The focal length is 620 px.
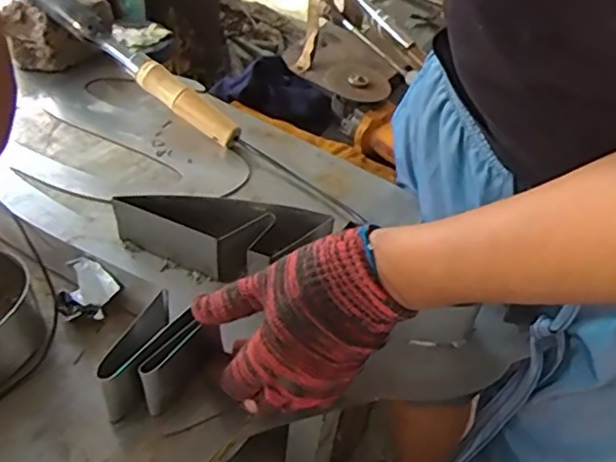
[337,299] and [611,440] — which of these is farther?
[611,440]

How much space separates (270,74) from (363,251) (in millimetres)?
694

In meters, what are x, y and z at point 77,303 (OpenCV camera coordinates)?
(-0.174, 0.055, 0.469)

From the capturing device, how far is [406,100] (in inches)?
22.20

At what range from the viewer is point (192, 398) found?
0.435m

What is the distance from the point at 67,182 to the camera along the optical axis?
576 mm

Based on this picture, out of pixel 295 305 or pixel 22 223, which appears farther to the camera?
pixel 22 223

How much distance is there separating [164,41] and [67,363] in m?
1.235

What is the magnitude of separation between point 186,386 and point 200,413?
0.022m

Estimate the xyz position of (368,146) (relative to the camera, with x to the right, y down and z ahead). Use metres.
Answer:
(0.086, -0.121, 0.893)

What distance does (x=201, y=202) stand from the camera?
507 mm

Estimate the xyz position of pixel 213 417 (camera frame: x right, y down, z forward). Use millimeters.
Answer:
(-66, 129, 429)

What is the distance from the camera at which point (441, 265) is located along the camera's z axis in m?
0.348

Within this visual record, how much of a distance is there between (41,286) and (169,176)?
161 mm

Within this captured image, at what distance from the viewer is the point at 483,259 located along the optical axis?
0.331 m

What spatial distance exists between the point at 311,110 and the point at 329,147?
8.7cm

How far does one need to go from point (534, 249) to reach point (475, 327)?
0.623ft

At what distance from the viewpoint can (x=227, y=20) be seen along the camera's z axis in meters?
2.196

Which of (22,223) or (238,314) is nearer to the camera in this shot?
(238,314)

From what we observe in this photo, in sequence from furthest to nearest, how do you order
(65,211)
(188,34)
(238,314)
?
1. (188,34)
2. (65,211)
3. (238,314)

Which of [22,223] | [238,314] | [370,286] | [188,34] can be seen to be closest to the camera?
[370,286]

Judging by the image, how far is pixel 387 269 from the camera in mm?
369

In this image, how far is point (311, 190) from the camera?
0.599 metres
